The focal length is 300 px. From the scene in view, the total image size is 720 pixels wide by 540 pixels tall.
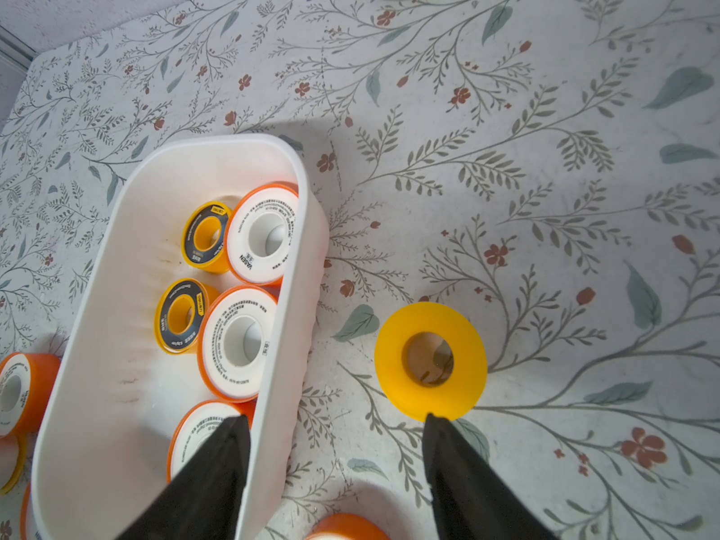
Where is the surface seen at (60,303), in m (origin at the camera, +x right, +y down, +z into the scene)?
(-0.335, 0.035, 0.309)

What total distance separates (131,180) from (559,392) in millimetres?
309

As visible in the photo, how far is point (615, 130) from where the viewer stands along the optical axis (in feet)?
0.634

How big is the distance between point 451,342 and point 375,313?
2.21 inches

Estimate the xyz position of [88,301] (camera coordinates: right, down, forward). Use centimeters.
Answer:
(-19.3, 2.1, 19.8)

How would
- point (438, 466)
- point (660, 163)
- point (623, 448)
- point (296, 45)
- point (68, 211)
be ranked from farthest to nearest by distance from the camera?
point (68, 211) → point (296, 45) → point (660, 163) → point (623, 448) → point (438, 466)

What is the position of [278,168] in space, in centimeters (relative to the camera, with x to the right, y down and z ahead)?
(-5.9, -6.8, 21.0)

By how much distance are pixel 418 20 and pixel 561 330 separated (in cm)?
24.6

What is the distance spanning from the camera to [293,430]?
201mm

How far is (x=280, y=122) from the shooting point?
0.273m

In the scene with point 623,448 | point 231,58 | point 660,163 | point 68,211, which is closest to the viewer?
point 623,448

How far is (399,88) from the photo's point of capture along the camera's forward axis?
0.244m

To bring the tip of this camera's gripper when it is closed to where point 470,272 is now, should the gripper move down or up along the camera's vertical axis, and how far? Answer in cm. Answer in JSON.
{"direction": "up", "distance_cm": 4.8}

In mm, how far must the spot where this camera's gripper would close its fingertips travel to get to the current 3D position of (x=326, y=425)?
114

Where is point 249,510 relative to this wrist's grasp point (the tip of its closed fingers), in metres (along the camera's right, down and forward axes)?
(-0.049, 0.066, 0.056)

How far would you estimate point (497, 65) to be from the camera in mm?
225

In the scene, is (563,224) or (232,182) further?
(232,182)

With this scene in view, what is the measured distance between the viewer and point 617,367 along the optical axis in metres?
0.167

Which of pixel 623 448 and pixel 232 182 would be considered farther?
pixel 232 182

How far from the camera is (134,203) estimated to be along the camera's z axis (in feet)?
0.721

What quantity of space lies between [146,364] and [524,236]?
0.297m

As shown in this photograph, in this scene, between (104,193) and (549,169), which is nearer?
(549,169)

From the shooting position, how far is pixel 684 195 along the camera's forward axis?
0.578 ft

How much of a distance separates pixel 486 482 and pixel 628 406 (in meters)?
0.138

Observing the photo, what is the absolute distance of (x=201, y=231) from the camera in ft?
0.808

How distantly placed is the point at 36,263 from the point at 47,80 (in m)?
0.319

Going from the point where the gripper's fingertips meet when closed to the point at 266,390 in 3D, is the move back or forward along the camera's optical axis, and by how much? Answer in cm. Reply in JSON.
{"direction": "forward", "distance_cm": 5.2}
